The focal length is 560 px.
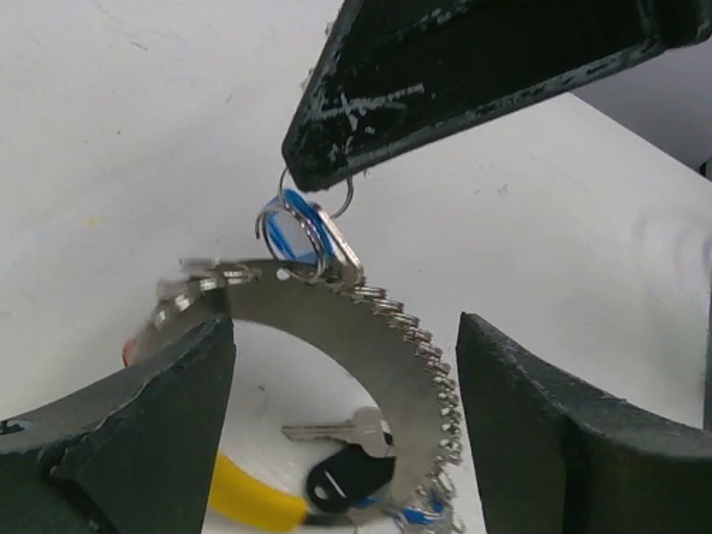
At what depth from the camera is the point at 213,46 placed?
0.377 meters

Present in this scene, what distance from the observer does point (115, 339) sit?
232mm

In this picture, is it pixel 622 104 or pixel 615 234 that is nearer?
pixel 615 234

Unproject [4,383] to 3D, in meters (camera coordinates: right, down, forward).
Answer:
(-0.133, 0.044, 0.207)

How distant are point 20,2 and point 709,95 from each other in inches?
22.81

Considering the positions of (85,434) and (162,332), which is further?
(162,332)

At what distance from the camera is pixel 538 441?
88 millimetres

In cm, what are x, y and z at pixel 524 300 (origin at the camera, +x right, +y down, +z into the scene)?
(10.0, 2.0, 33.1)

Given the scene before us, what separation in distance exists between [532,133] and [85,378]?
0.375 m

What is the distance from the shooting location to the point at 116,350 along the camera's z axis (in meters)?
0.229

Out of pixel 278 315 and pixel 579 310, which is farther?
pixel 579 310

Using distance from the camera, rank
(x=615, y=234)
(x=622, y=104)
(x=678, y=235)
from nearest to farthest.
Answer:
(x=615, y=234) → (x=678, y=235) → (x=622, y=104)

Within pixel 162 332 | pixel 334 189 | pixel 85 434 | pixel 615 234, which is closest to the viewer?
pixel 85 434

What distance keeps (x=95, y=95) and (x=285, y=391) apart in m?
0.204

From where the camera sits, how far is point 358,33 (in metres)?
0.119

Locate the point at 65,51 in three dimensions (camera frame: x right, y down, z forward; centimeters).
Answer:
(-17.4, -12.9, 32.5)

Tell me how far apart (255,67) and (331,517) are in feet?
0.956

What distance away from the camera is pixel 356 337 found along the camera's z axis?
15.9cm

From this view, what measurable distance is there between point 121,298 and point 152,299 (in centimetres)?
1.3

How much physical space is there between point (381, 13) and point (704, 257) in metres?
0.411

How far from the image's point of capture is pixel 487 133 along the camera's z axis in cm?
42.7

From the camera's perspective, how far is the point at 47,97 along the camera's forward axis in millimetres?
299

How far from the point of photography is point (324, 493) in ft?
0.731
